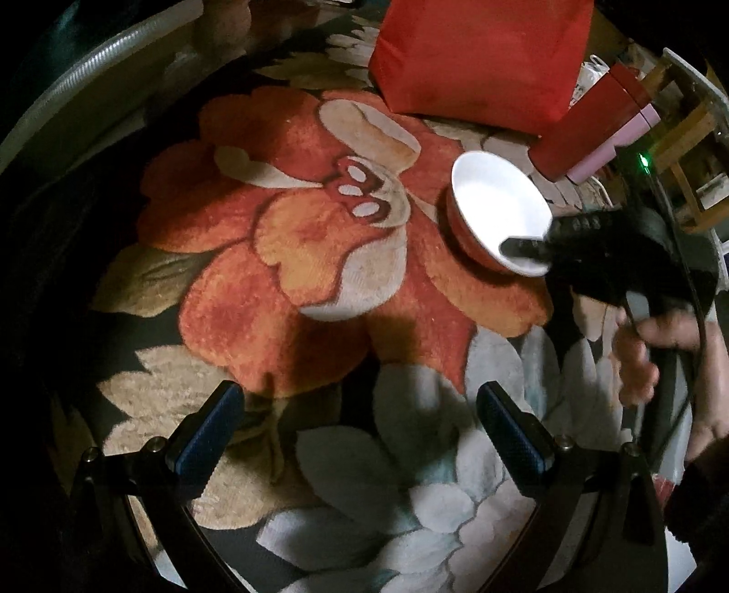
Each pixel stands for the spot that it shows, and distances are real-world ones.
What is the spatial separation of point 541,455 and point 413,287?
5.89 inches

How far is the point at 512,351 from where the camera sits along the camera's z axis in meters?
0.209

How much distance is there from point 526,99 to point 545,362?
0.293m

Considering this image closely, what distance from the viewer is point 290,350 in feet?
0.538

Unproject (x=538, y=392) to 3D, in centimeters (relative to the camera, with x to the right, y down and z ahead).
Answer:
(15.6, 7.9, 20.7)

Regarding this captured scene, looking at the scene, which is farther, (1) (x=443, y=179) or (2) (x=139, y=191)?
(1) (x=443, y=179)

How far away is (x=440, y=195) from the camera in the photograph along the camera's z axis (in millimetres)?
233

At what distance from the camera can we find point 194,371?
0.470 feet

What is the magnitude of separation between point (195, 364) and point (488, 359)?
20.6 cm

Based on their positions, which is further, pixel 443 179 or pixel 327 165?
pixel 443 179

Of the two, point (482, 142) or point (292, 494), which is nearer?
point (292, 494)

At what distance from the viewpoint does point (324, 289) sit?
0.180m

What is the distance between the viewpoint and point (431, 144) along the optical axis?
0.254 meters

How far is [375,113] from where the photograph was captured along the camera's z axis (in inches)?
9.74

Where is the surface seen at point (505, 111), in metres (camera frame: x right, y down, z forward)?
(0.171, -0.233, 0.249)

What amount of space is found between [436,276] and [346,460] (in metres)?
0.144

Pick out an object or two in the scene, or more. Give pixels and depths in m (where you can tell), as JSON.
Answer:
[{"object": "red cushion", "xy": [479, 54]}, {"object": "pink cup", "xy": [605, 150]}, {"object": "red cup", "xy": [589, 132]}, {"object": "flowered cloth", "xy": [319, 273], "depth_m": 0.182}, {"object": "small bowl", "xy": [498, 206], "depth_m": 0.222}]

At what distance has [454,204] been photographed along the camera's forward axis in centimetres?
18.4
